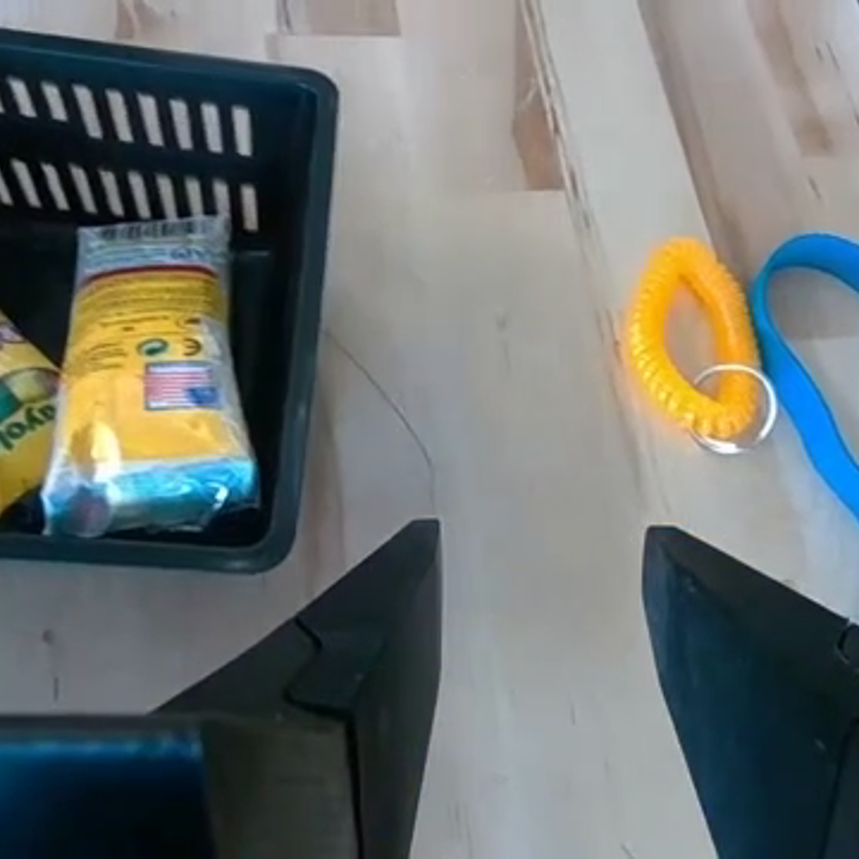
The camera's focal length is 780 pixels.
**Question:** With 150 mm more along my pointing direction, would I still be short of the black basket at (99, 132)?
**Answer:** No.

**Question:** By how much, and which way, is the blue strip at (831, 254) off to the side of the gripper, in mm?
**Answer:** right: 100

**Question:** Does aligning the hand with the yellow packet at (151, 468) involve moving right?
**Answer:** No.

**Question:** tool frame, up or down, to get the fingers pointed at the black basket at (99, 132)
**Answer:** up

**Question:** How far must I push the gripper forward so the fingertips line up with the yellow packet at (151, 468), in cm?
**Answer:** 2.5

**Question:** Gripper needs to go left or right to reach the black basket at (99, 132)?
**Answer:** left

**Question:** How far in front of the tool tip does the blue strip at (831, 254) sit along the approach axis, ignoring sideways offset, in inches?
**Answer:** 5.8

